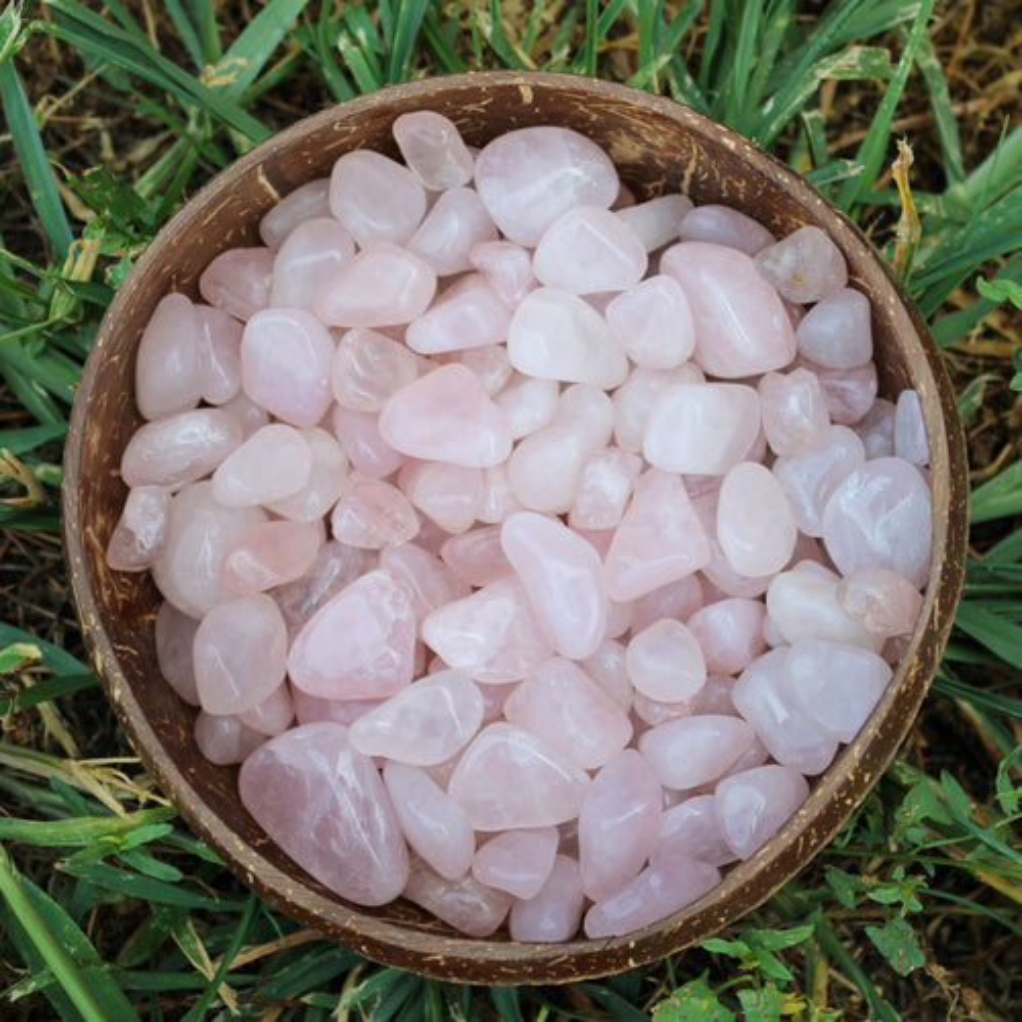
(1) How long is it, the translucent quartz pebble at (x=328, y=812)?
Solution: 2.7 cm.
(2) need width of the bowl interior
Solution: 12.3 cm.
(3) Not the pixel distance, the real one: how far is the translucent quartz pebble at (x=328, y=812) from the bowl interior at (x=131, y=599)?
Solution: 4.2 cm.
